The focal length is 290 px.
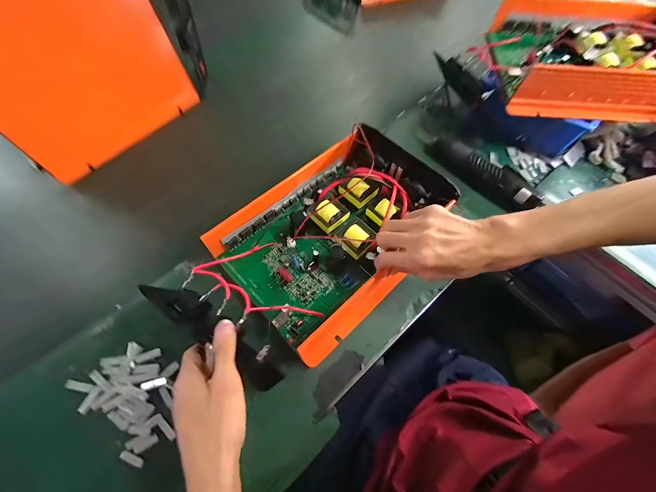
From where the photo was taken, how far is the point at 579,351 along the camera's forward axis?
93.7cm

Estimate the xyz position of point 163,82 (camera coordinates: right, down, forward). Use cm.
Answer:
(-30.1, -30.0, 52.3)

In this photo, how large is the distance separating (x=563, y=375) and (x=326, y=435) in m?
0.928

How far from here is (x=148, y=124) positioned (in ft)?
1.759

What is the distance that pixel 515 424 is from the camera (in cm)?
39.1

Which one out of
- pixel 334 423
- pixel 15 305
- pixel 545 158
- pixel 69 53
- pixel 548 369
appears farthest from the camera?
pixel 548 369

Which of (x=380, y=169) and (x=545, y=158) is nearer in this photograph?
(x=380, y=169)

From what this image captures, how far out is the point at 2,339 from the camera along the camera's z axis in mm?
699

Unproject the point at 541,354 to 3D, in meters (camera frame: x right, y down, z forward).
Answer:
(0.747, 0.380, 1.000)

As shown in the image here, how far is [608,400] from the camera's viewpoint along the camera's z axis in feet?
2.750

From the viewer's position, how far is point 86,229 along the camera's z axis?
3.316ft

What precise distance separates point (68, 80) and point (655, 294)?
0.949m

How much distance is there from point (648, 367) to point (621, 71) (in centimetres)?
77.8

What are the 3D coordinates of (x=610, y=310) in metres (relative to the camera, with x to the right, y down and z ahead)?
(0.831, 0.190, 0.842)

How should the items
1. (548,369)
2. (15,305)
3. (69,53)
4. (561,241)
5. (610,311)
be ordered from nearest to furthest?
(561,241) < (69,53) < (15,305) < (610,311) < (548,369)

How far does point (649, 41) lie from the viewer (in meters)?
0.464

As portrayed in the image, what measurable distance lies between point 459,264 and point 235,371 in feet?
0.810

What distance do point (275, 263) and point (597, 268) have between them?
0.525 metres

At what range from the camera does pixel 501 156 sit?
1.734 feet

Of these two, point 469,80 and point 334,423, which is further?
point 469,80

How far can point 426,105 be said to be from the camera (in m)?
0.572

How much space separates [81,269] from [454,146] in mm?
1236

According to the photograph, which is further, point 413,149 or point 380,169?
point 413,149
